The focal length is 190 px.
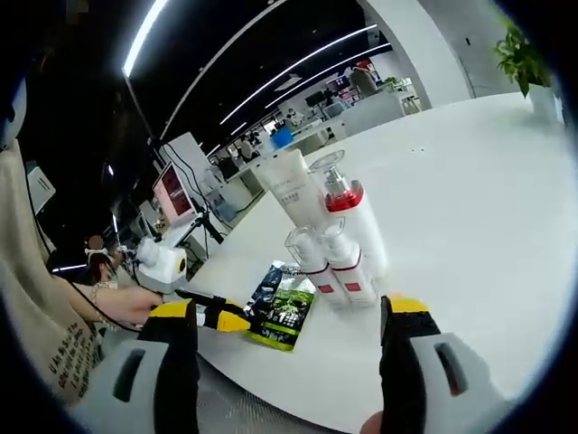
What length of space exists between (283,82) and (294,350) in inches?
224.06

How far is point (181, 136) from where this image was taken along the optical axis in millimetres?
3695

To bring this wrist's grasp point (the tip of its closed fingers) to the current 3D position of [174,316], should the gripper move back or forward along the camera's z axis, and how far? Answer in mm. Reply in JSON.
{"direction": "back", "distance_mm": 51}

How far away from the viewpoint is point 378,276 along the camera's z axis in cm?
21.6

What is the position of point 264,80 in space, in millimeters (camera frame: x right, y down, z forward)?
(-552, -3162, 3621)

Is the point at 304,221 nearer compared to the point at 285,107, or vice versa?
the point at 304,221

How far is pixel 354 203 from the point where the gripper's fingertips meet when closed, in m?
0.10

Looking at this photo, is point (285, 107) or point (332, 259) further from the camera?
point (285, 107)

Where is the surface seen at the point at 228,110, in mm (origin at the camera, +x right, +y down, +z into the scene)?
(-1522, -2682, 4155)

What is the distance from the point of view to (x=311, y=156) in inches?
42.49

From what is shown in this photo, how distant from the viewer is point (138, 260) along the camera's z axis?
0.689ft

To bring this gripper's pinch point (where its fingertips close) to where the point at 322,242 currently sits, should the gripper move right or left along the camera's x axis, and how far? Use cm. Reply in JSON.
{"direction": "right", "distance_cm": 2.0}

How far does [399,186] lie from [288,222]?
0.978ft

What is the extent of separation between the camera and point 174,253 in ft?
0.79

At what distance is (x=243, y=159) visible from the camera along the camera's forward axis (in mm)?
4117

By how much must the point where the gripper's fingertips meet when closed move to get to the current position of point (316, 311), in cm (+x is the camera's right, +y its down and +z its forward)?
(2.7, 7.3, 10.4)

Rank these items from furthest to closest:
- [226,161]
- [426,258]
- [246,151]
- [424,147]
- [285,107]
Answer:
[285,107]
[246,151]
[226,161]
[424,147]
[426,258]

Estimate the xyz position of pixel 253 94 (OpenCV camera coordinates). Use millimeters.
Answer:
(-839, -2960, 3908)

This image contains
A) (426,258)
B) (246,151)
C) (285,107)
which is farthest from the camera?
(285,107)

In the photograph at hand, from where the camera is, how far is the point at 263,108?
4.79 metres

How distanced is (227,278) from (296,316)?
0.26 metres

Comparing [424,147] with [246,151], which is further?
[246,151]

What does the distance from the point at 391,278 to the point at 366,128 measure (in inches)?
43.52

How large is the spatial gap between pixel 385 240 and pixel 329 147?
89.3cm

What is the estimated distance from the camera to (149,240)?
220 mm

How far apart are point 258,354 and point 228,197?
143.36 inches

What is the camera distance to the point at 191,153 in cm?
371.7
